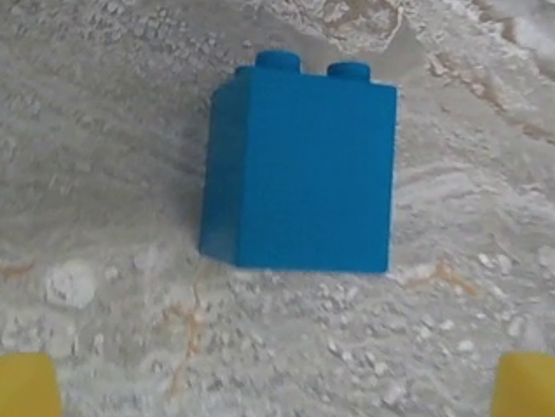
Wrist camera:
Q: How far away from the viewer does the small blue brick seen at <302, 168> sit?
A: 5.2 in
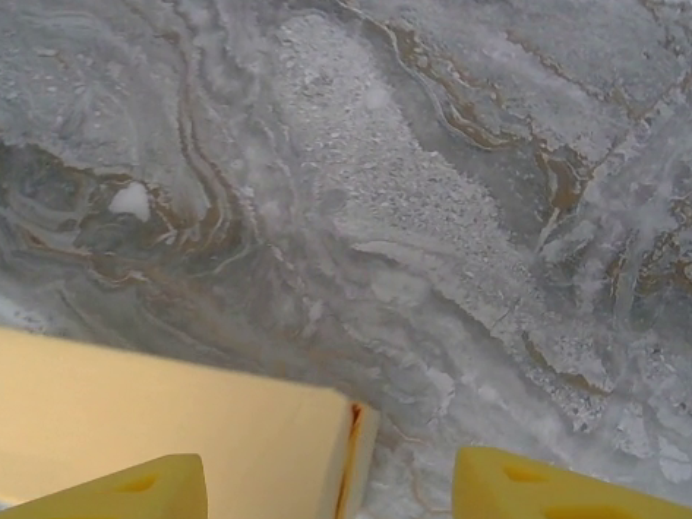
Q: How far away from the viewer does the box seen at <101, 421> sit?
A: 5.4 in
